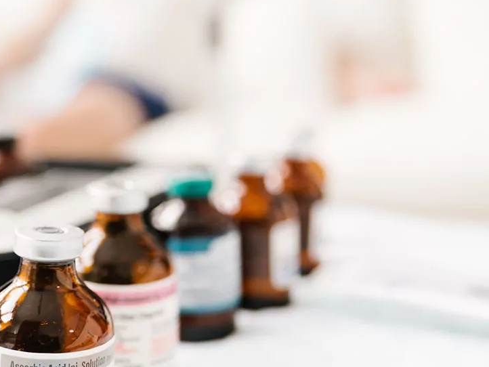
Question: The white cap on head at pixel [49, 243] — depth?
Options: 38.7 cm | 22.1 cm
Answer: 38.7 cm

Question: Estimate depth: the teal bottle cap at pixel [191, 187].
Options: 84.3 cm | 51.3 cm
Answer: 51.3 cm

Question: What is the real-world size of the teal bottle cap at pixel [191, 187] at its longest?
Answer: 1.8 cm

